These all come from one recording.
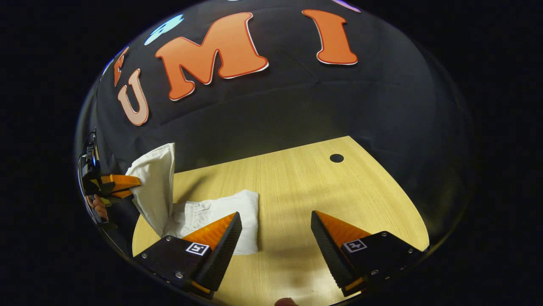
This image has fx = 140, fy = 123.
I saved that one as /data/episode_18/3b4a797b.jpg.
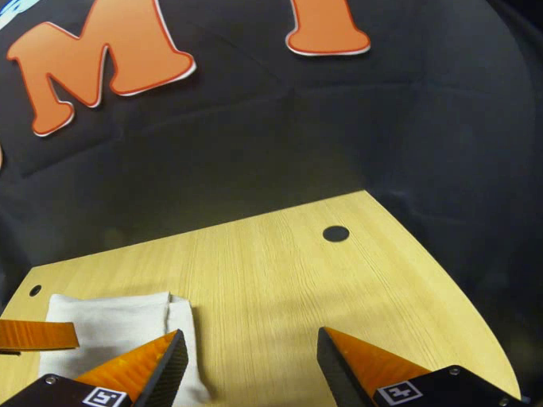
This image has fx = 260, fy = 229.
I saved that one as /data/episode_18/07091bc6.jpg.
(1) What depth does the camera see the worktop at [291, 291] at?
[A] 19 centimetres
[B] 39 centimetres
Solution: [B] 39 centimetres
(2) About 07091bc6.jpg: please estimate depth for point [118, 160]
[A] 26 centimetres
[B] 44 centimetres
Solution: [B] 44 centimetres
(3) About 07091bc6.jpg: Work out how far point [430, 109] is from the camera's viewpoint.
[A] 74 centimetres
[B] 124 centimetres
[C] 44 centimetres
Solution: [C] 44 centimetres
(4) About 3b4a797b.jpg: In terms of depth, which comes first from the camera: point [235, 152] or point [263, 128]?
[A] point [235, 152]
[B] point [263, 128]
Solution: [B] point [263, 128]
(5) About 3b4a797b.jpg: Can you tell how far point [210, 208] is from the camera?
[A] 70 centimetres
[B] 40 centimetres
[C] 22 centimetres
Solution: [B] 40 centimetres
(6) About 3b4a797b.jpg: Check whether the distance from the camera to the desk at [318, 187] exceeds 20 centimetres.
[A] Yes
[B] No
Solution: [A] Yes
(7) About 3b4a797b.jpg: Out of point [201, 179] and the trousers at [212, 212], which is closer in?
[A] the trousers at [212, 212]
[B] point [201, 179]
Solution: [A] the trousers at [212, 212]
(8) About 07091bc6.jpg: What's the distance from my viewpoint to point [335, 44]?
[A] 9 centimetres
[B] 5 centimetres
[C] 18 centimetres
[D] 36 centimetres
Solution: [D] 36 centimetres
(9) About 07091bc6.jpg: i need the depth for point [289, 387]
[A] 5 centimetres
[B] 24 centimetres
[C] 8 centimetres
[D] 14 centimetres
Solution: [B] 24 centimetres
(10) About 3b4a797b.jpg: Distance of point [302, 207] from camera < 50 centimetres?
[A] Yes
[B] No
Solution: [A] Yes
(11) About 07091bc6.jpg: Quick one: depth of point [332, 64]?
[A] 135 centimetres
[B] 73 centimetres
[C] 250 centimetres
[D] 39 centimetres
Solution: [D] 39 centimetres
